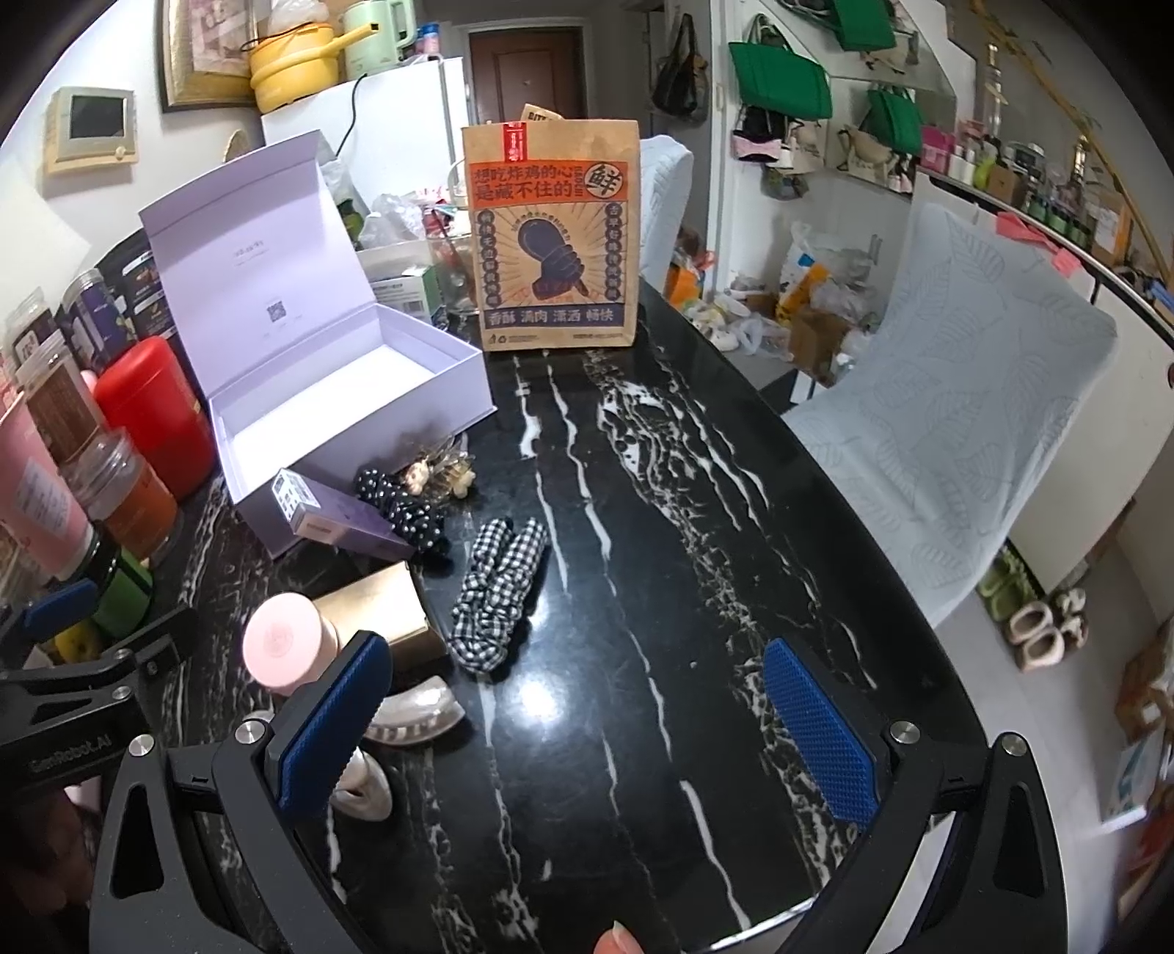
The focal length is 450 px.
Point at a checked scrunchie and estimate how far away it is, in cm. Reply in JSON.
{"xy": [500, 588], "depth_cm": 22.9}
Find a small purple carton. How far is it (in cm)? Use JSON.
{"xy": [331, 511], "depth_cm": 22.2}
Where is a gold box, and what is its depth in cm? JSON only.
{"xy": [382, 613], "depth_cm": 20.8}
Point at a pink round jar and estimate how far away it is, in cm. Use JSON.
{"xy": [283, 650], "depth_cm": 17.0}
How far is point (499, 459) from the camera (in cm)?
33.8
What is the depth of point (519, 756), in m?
0.194
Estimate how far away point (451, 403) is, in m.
0.341
